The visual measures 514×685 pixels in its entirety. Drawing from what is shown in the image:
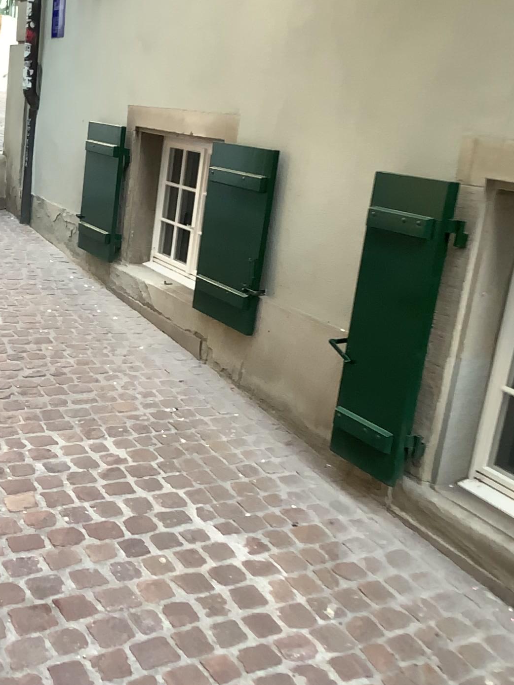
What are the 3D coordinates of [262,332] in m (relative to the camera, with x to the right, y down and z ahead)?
(0.02, -0.04, 3.53)

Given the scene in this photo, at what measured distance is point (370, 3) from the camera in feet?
9.41

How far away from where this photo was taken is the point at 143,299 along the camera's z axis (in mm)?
4523

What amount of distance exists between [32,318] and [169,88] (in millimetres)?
1481

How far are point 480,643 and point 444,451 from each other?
2.29ft

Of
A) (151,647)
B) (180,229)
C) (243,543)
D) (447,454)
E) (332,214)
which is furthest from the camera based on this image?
(180,229)

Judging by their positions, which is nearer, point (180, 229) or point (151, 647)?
point (151, 647)

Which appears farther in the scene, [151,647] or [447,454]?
[447,454]

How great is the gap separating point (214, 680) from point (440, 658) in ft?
2.05

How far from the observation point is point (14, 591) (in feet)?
6.62

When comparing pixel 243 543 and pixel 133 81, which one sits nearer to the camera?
pixel 243 543

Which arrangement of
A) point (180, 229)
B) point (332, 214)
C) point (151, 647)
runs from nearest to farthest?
point (151, 647), point (332, 214), point (180, 229)

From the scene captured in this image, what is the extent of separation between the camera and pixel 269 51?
3.46 metres

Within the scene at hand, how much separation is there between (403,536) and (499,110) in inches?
55.2

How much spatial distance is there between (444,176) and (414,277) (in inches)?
14.5

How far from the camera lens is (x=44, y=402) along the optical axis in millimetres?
3167

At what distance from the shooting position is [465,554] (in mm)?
2515

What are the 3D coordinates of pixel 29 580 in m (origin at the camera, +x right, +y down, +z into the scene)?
(-0.60, 0.63, 2.07)

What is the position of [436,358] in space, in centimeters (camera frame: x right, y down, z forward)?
(60, 5, 264)

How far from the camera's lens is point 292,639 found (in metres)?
2.07

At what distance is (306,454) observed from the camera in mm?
3142

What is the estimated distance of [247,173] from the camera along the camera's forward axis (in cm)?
348

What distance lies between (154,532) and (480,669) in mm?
990
